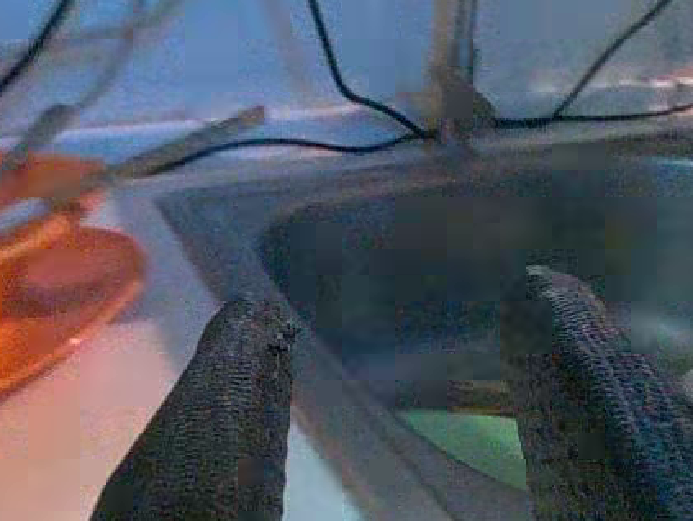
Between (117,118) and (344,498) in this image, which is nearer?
(344,498)

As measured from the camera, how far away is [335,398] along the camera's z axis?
0.838 ft

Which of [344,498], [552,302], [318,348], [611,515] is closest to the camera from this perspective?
[611,515]

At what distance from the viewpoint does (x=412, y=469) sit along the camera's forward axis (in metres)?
0.218

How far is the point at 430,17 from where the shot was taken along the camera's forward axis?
570mm

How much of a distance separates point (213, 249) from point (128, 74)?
7.14 inches

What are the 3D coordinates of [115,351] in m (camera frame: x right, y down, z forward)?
(-0.100, 0.040, 0.288)

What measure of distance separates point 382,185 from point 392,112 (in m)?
0.096

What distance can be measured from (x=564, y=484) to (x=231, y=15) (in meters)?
0.489

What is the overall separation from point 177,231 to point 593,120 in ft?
1.548

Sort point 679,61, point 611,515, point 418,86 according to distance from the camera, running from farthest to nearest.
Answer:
1. point 679,61
2. point 418,86
3. point 611,515

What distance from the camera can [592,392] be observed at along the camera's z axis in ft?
0.234

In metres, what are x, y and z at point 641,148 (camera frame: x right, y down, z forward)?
(0.274, -0.104, 0.620)

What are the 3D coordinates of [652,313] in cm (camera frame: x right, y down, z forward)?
(29.3, 5.2, 63.3)

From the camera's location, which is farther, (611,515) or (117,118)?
(117,118)

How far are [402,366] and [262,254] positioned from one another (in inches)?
7.35

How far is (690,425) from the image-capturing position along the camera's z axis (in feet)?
0.216

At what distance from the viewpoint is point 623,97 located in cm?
71.2

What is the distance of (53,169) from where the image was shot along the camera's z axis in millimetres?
332

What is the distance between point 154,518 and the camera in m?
0.060

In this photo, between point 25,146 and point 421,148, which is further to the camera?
point 421,148

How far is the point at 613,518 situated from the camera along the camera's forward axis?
64mm

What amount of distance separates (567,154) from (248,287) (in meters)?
0.364
